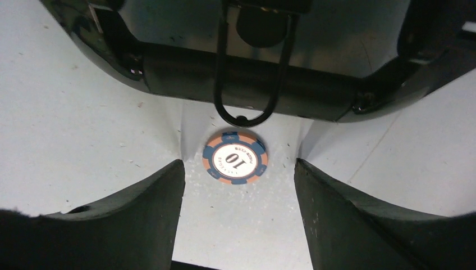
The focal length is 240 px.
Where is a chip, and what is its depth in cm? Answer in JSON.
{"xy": [235, 156], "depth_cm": 14.8}
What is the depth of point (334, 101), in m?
0.100
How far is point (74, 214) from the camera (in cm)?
6.4
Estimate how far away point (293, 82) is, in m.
0.097
